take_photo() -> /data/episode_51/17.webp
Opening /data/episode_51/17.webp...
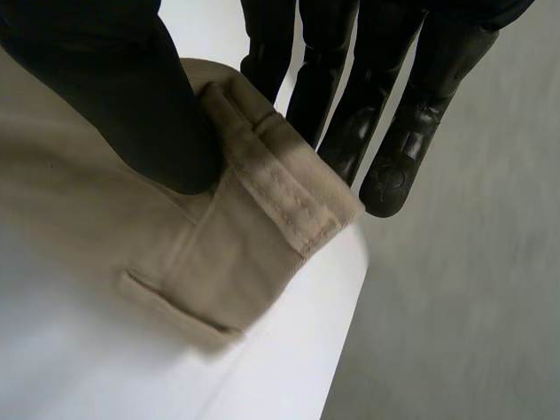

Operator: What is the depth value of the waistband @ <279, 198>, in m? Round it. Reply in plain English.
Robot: 0.11 meters or so.
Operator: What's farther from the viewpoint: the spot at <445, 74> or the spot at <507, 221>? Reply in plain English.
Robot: The spot at <507, 221>.
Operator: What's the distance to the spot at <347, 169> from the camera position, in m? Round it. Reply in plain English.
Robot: The spot at <347, 169> sits about 0.13 meters away.
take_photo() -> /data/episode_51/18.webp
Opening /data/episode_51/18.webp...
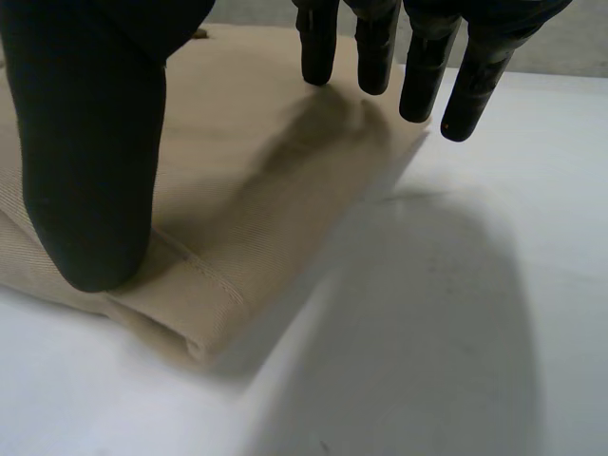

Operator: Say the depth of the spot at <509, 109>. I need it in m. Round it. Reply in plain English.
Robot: About 0.35 meters from the camera.
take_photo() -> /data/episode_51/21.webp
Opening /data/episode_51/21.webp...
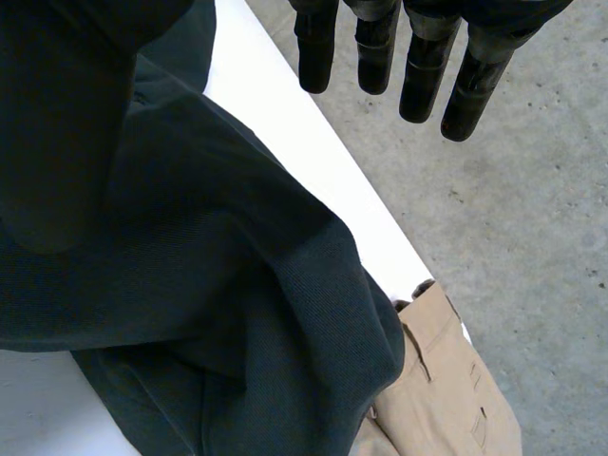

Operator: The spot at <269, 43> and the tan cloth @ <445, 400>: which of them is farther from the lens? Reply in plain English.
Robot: The spot at <269, 43> is further.
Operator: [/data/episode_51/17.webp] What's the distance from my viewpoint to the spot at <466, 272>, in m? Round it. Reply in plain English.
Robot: 0.63 meters.
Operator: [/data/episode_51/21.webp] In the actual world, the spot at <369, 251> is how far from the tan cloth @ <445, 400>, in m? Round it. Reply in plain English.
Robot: roughly 0.24 meters
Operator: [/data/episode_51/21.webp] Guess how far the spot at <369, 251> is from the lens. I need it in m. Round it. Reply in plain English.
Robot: Approximately 0.50 meters.
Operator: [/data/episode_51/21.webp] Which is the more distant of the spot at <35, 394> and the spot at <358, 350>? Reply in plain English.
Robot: The spot at <35, 394> is farther.
